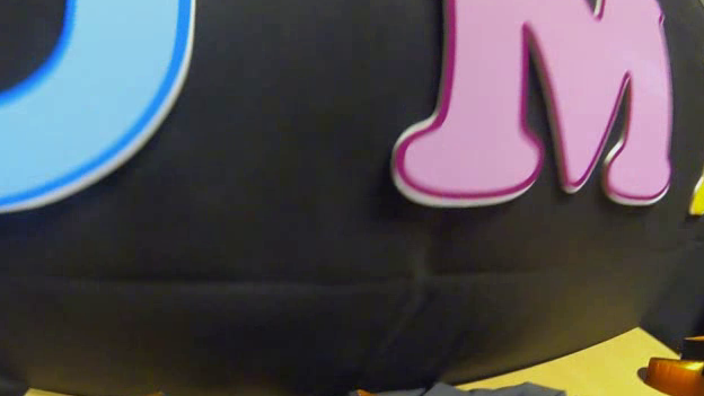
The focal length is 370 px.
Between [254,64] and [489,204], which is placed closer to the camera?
[254,64]

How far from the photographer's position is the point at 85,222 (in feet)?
0.572

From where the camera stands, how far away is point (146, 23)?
14.5cm

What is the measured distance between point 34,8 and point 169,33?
0.307 feet

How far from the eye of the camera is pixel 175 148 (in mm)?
173

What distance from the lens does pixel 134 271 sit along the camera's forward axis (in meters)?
0.200

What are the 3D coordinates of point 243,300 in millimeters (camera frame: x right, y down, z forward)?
(-75, 82, 235)

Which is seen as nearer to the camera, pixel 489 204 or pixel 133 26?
pixel 133 26

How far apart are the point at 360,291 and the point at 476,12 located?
0.227 meters

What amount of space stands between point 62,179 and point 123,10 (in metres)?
0.114

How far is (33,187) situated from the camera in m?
0.148

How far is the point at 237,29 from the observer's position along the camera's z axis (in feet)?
0.524

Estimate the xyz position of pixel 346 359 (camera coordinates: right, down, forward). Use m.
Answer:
(0.002, 0.167, 0.304)

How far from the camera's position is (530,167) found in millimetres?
226

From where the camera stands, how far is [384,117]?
0.649 feet

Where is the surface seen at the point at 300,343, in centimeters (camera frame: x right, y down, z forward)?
(-3.9, 13.7, 27.6)

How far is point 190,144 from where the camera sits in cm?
17.5

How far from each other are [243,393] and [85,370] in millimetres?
171

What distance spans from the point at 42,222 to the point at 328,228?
7.30 inches

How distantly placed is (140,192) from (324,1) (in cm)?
15.7

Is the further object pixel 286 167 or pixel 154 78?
pixel 286 167
